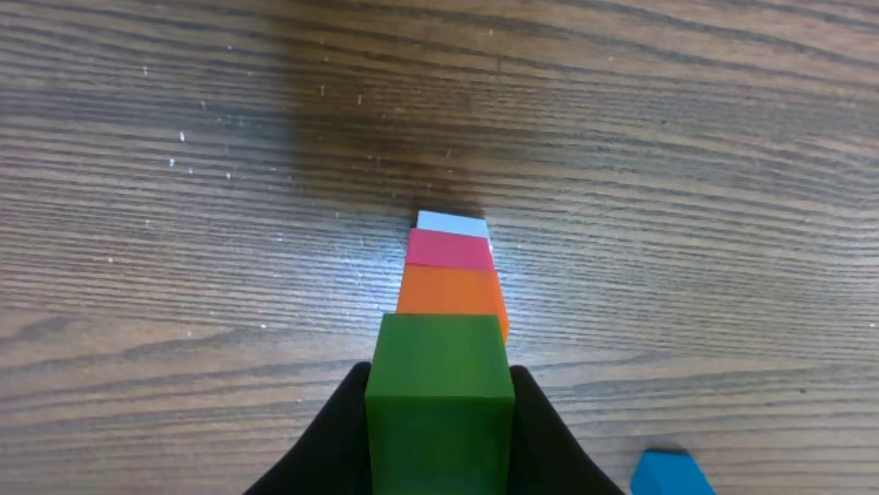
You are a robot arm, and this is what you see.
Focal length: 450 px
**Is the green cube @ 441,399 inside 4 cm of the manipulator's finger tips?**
Yes

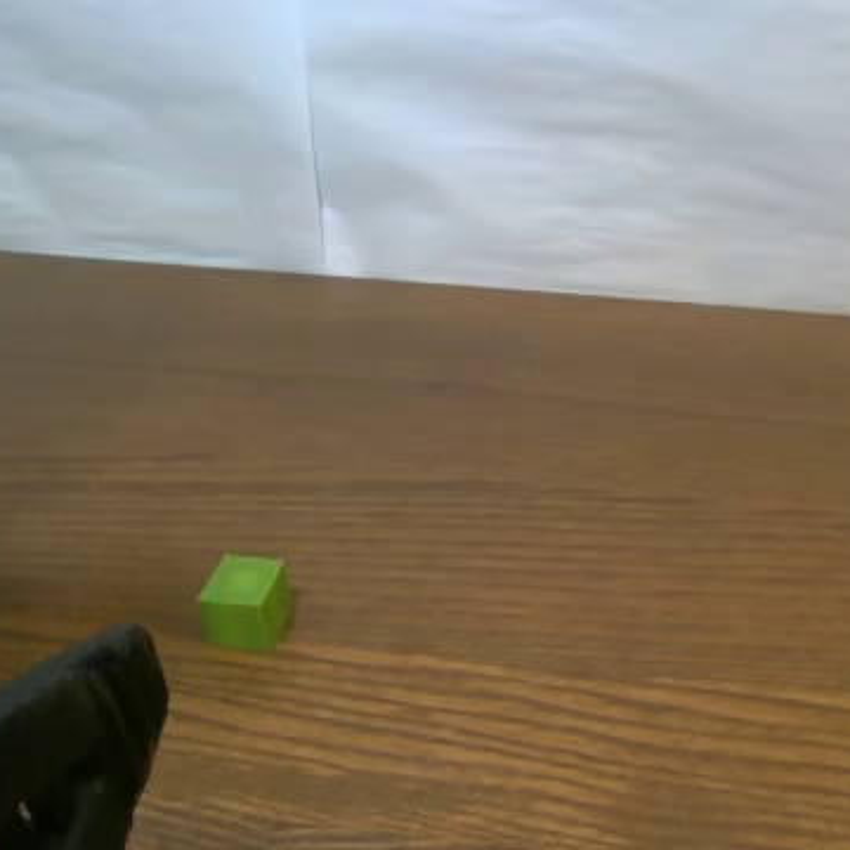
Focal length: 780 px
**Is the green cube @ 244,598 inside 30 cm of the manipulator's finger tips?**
Yes

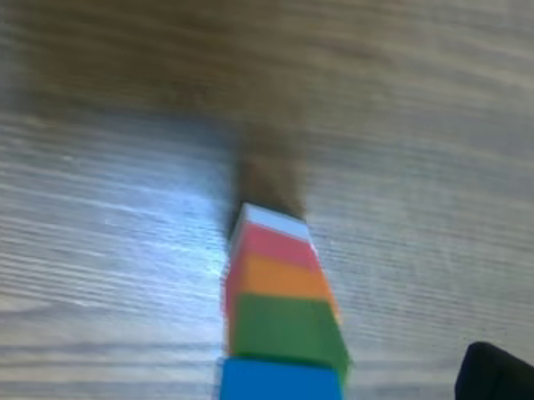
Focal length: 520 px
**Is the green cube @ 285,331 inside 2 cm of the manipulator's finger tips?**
No

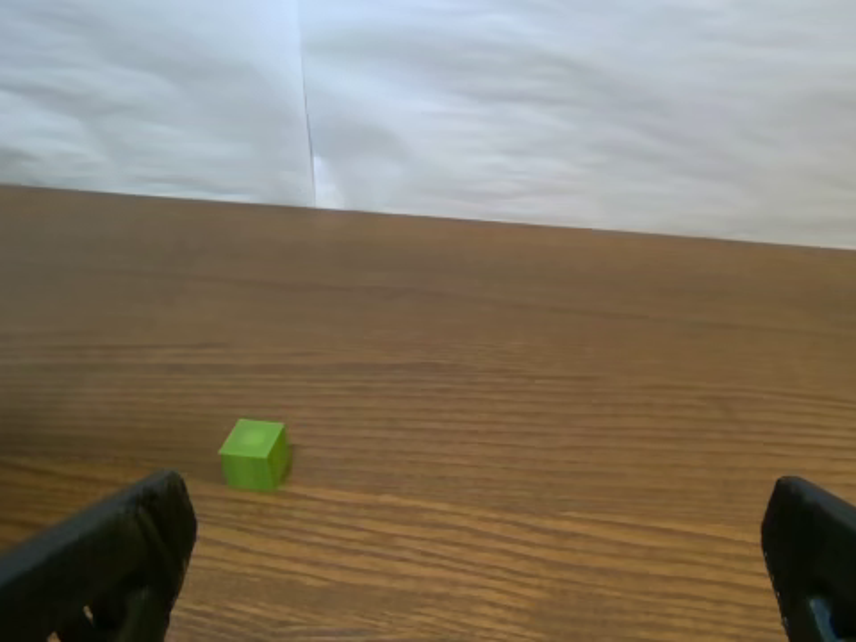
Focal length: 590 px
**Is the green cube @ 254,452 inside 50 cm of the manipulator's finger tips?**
Yes

